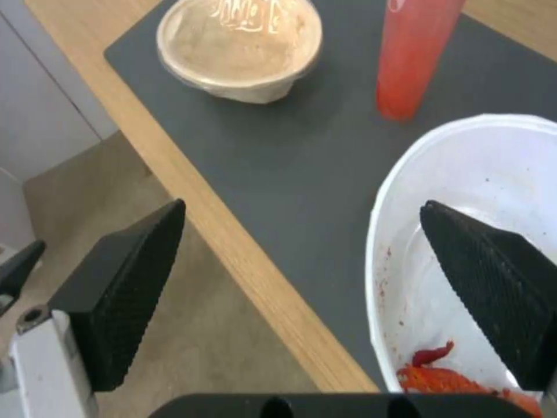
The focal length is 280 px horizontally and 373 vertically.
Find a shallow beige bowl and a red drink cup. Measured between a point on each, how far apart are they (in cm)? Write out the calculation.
Shallow beige bowl: pixel (238, 50), depth ≈ 39.1 cm
Red drink cup: pixel (418, 26), depth ≈ 26.2 cm
Offset across the image ≈ 19.1 cm
Depth offset = 39.1 − 26.2 = 12.9 cm
Straight-line distance = √(offset across the image² + depth offset²) = √(19.1² + 12.9²) = 23.0 cm
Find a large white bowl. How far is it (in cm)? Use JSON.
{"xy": [488, 166], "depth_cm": 26.4}
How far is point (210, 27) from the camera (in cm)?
38.8
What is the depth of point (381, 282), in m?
0.287
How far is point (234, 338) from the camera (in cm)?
104.1
